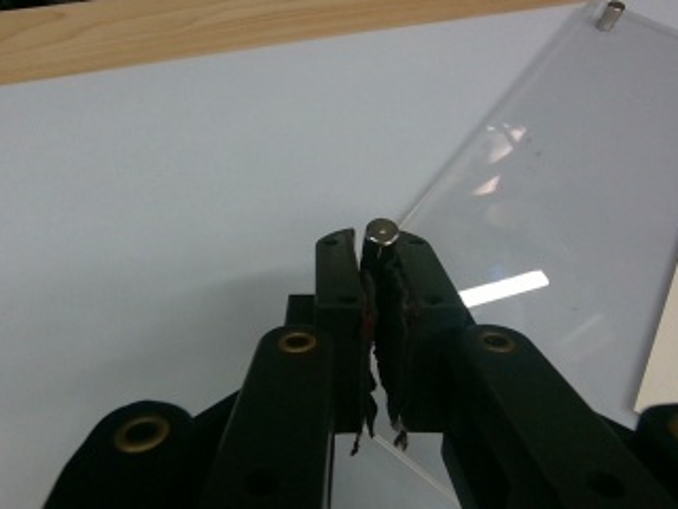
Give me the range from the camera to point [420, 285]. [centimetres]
8.6 centimetres.

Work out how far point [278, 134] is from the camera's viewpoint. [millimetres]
187 millimetres.

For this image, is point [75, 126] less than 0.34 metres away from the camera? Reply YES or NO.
YES.

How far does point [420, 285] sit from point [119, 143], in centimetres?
14.7 centimetres.

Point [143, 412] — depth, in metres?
0.060 metres.

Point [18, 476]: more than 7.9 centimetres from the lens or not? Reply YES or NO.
YES.

